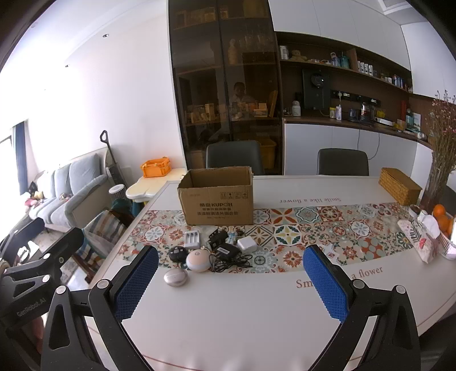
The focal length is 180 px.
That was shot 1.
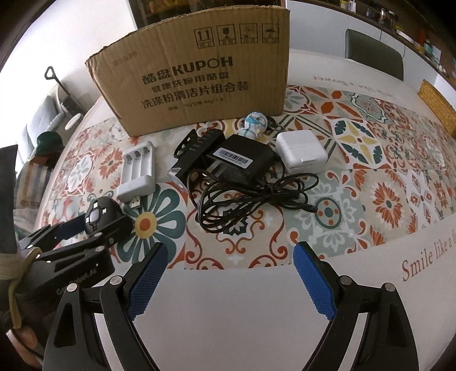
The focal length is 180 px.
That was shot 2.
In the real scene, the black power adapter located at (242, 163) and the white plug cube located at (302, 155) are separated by six centimetres, point to point.
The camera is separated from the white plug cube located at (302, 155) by fifteen centimetres.
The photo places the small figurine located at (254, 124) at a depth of eighteen centimetres.
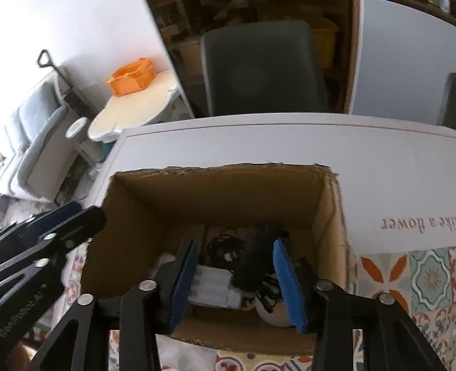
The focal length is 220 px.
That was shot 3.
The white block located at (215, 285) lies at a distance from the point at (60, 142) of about one hundred eighty-nine centimetres.
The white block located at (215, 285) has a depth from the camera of twenty-four centimetres.
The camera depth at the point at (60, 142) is one hundred forty-two centimetres.
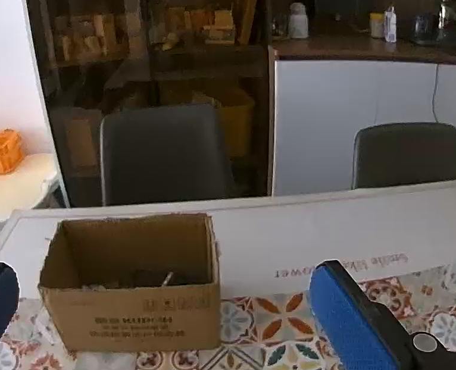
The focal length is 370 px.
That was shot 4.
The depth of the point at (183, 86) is one hundred thirty-four centimetres.
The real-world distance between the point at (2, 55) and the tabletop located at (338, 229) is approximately one hundred sixty centimetres.
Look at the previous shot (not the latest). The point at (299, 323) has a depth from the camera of seven centimetres.
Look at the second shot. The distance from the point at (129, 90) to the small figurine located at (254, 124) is sixteen centimetres.
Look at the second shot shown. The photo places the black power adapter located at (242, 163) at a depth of fourteen centimetres.
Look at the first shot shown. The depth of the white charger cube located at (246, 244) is forty-six centimetres.
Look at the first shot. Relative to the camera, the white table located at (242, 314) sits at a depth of thirty-two centimetres.
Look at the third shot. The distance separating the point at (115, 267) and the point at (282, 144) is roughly thirty-four centimetres.
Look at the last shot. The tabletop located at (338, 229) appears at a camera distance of seventy-five centimetres.
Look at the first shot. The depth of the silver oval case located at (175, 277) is thirty-nine centimetres.
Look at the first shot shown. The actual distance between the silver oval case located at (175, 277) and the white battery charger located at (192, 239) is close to sixteen centimetres.
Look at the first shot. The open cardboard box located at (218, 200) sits fifty-two centimetres from the camera.
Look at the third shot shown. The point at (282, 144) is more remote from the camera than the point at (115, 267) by eighteen centimetres.
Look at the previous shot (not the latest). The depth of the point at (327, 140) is thirty-eight centimetres.
